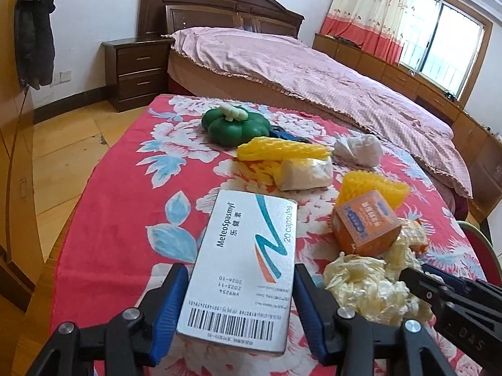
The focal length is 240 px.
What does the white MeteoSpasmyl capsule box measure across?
0.047 m
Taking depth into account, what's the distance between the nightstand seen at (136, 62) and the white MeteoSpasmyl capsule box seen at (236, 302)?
1.705 m
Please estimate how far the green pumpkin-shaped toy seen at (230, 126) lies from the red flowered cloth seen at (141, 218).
0.159 m
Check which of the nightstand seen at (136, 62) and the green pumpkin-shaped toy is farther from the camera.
the nightstand
